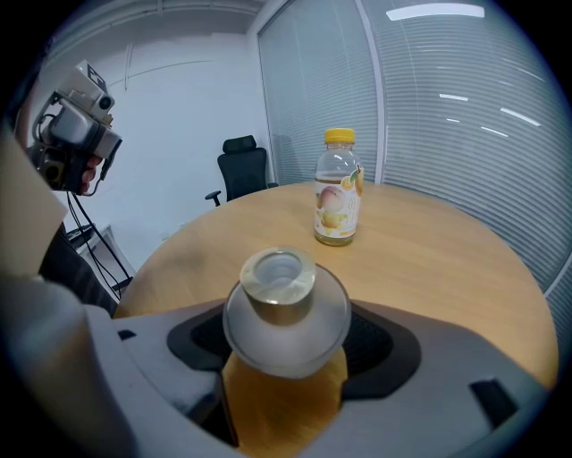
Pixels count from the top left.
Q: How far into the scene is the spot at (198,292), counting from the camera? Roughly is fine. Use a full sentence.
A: The z-distance from the camera to the spot at (198,292) is 16 centimeters.
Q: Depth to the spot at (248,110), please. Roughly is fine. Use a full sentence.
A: The estimated depth of the spot at (248,110) from the camera is 116 centimeters.
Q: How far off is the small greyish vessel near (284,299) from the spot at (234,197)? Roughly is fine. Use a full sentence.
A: Measured point to point, the spot at (234,197) and the small greyish vessel near (284,299) are 147 centimeters apart.
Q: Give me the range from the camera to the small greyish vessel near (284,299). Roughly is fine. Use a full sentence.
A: Measured from the camera, the small greyish vessel near (284,299) is 6 centimeters away.
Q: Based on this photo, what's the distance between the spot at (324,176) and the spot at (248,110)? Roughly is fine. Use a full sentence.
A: distance from the spot at (324,176) to the spot at (248,110) is roughly 167 centimeters
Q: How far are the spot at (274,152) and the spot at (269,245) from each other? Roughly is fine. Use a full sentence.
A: The spot at (274,152) and the spot at (269,245) sit about 130 centimeters from each other.
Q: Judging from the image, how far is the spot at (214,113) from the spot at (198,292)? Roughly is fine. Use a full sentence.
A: The estimated distance from the spot at (198,292) to the spot at (214,113) is 168 centimeters.
